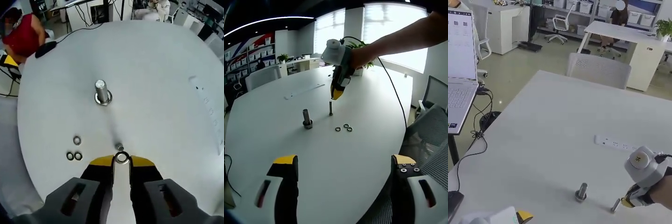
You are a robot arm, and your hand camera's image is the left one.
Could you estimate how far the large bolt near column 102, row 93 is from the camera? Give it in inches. The estimated depth of the large bolt near column 102, row 93 from the camera is 7 in.
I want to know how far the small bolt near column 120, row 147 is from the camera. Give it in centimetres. The camera is separated from the small bolt near column 120, row 147 by 19 cm.
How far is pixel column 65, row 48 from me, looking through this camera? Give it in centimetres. Pixel column 65, row 48 appears at a camera distance of 29 cm.
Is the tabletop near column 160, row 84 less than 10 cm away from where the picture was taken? no
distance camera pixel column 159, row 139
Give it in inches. Pixel column 159, row 139 has a depth from the camera of 8 in.
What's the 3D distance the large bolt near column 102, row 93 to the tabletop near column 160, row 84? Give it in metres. The large bolt near column 102, row 93 and the tabletop near column 160, row 84 sit about 0.16 m from each other.
